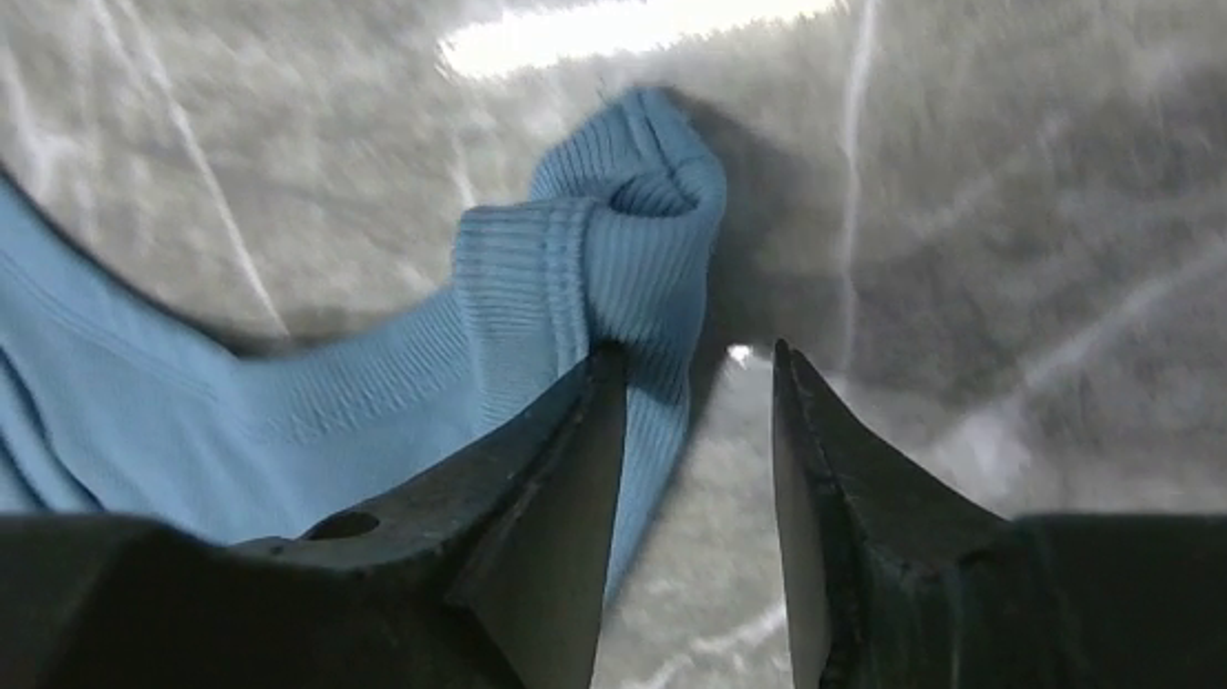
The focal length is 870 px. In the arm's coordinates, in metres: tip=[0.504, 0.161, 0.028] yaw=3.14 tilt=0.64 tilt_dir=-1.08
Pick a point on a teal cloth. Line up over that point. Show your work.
Teal cloth: at (129, 413)
Spot straight below the gripper: (707, 354)
Error right in the image ≈ -0.158 m
Error up in the image ≈ -0.040 m
Image right, in the arm's axes = (cos(yaw), sin(yaw)) = (cos(3.14), sin(3.14)) = (-1.000, 0.002)
Image up, in the arm's axes = (-sin(yaw), cos(yaw)) = (-0.002, -1.000)
Move = error right × image right + error up × image up = -0.158 × (-1.000, 0.002) + (-0.040) × (-0.002, -1.000) = (0.158, 0.040) m
Goal = tip + move = (0.504, 0.161) + (0.158, 0.040) = (0.662, 0.201) m
Distance to move = √(0.158² + 0.040²) = 0.163 m
Lined up before the move (within 0.02 m)? 0.163 ≥ 0.02, so no
